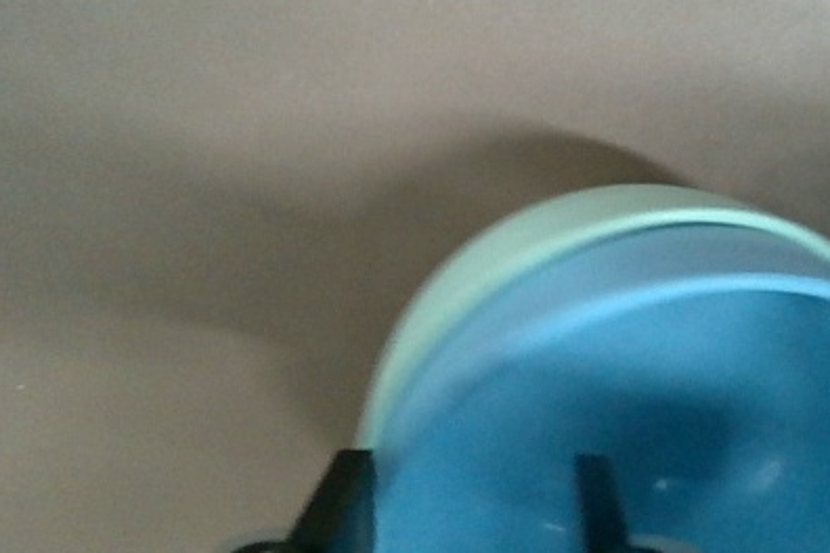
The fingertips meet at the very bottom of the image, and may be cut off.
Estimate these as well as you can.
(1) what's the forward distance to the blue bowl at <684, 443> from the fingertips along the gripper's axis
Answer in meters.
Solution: 0.054 meters.
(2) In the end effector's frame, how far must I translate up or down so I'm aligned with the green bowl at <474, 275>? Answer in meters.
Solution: 0.050 meters up.
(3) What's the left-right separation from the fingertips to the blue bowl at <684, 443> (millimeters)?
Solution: 54 millimeters right.
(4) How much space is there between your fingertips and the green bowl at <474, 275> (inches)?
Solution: 2.0 inches.
